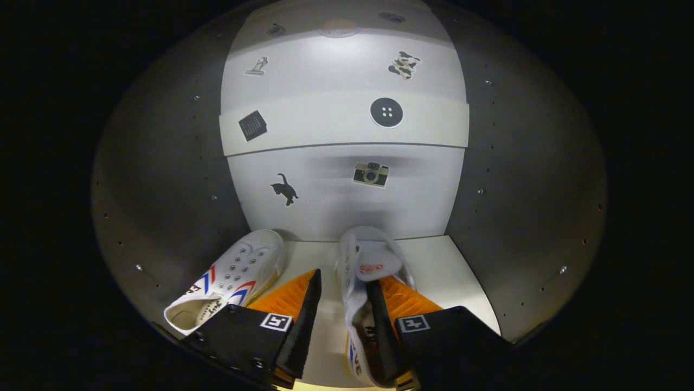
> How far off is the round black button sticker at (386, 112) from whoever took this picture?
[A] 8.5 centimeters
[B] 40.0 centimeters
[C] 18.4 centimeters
C
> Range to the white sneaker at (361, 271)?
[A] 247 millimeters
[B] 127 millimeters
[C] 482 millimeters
B
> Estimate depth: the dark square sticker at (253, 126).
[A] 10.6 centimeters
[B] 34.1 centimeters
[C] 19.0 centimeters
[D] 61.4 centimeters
C
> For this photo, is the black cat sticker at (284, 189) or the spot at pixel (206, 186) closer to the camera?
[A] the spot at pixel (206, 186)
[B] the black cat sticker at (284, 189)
A
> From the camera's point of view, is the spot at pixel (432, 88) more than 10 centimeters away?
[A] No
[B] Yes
B
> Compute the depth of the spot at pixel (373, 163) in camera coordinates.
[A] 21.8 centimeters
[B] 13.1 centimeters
A
